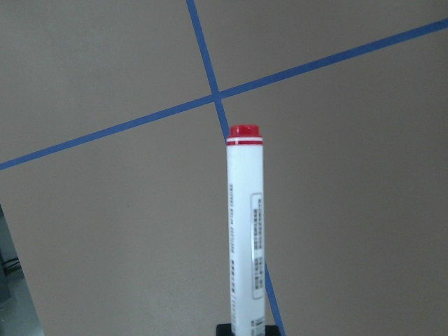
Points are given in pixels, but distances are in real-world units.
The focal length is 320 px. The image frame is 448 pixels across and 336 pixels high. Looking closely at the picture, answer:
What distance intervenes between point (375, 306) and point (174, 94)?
1.265ft

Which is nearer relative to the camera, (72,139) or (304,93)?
(304,93)

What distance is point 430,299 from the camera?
0.406 m

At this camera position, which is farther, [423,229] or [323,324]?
[323,324]

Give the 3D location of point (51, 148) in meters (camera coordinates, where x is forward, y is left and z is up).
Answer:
(0.490, 0.261, 0.031)

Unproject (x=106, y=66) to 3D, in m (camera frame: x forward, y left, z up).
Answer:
(0.453, 0.164, 0.143)

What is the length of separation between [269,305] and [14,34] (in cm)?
53.7

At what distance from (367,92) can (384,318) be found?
0.290 meters

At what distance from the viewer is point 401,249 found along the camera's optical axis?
0.405 m

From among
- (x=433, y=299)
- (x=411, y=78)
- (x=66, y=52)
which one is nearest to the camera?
(x=411, y=78)

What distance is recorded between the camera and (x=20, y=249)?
52.9 cm

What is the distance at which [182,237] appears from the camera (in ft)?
1.528

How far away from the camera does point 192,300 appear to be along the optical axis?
47.7cm

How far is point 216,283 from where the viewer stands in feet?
1.526

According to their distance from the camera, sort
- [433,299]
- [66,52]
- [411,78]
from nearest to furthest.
[411,78] → [433,299] → [66,52]

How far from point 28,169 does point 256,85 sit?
1.221 ft

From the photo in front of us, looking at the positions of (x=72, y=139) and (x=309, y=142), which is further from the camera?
(x=72, y=139)

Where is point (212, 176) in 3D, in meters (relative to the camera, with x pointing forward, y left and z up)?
(0.444, 0.017, -0.010)

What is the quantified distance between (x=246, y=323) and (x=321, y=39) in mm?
357

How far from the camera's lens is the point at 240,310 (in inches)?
5.03

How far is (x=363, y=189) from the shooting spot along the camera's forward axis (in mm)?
404

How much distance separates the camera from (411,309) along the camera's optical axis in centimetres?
41.3

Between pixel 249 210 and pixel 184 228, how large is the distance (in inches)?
13.89
